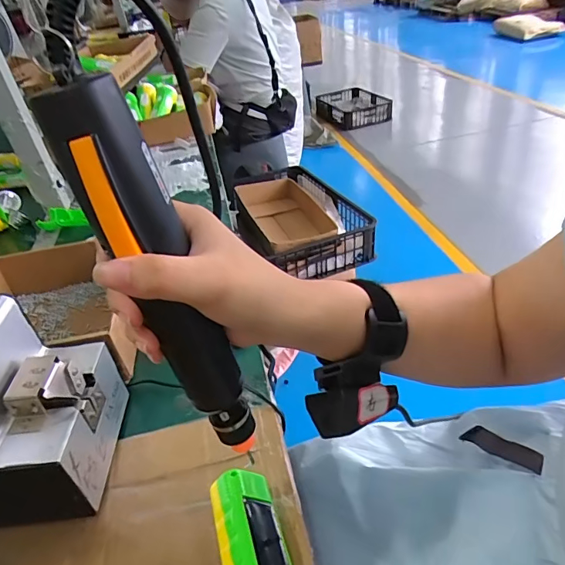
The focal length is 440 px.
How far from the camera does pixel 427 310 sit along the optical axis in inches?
11.98

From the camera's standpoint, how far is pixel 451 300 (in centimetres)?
31.9

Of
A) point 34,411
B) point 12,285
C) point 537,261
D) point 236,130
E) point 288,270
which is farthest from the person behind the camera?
point 236,130

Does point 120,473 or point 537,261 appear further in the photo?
point 120,473

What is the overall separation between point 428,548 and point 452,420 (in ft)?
0.459

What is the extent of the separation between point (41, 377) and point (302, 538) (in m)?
0.237

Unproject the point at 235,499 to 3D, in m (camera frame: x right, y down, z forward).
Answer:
(-0.034, 0.154, 0.312)

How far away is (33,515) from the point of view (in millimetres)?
353

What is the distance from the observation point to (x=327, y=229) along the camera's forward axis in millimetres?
1324

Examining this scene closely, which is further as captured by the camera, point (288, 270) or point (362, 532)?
point (288, 270)

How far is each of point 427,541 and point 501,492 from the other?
8.3 cm

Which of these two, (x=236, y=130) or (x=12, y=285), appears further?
(x=236, y=130)

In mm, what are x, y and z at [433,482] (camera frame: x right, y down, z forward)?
(140, 186, 410)

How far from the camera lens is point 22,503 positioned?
0.344 m

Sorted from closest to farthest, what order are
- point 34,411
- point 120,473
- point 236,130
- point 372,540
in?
point 34,411
point 120,473
point 372,540
point 236,130

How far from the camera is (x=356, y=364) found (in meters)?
0.287

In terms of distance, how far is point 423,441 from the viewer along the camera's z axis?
1.586ft

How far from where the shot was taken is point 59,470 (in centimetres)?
31.5

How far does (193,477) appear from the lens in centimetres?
37.2

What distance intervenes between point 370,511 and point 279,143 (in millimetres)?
1549

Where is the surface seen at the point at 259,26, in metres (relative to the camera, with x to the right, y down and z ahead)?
(-0.074, -0.828, 1.427)

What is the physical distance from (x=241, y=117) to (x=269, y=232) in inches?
19.51

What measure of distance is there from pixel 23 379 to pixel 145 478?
13.0 cm
